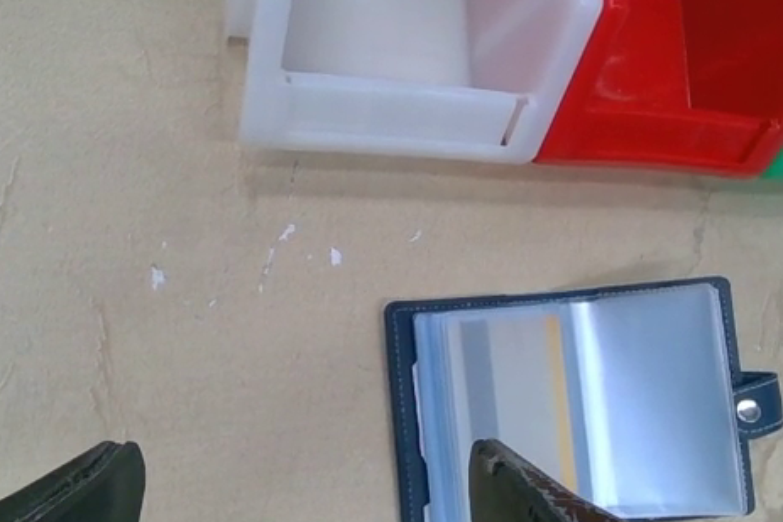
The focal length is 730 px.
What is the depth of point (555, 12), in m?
0.26
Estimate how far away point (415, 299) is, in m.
0.30
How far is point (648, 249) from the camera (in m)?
0.34
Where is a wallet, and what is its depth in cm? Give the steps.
Pixel: (591, 377)
Edge pixels: (395, 430), (780, 396)
Span in the image = √((780 − 395)² + (430 − 396)²) = 386 px
True span ≈ 16.2 cm
Distance = focal length × true span ÷ span in the image = 730 × 16.2 ÷ 386 = 30.6 cm
